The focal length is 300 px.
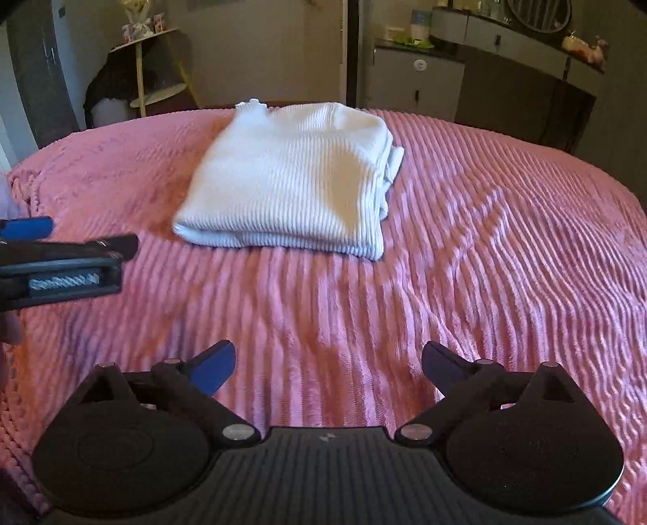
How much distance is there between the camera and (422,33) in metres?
1.092

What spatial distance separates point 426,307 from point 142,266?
24.6 centimetres

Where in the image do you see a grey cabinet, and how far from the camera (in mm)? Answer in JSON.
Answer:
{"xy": [416, 84], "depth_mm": 1087}

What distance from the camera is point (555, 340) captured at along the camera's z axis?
0.215m

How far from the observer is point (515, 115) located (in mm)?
1385

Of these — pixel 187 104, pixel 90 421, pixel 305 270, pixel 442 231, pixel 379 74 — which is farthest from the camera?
pixel 187 104

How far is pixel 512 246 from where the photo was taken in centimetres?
29.3

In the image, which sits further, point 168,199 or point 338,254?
point 168,199

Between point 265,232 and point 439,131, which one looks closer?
point 265,232

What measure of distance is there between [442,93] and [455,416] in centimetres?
140.8

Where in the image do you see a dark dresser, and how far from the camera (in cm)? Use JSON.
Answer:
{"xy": [525, 72], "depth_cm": 113.8}

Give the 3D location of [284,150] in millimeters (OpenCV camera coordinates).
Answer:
(-43, -121, 275)

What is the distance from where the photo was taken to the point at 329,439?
0.055m

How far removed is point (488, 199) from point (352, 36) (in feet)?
4.150

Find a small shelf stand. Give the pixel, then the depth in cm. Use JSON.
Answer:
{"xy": [140, 72], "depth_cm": 114.8}

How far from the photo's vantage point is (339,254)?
0.250 meters

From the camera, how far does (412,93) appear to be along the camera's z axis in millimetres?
1126

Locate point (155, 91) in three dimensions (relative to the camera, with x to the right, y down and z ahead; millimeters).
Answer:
(-1106, -1164, 1429)

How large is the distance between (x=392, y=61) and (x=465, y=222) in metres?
1.115

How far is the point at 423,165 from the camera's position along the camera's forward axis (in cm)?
37.0
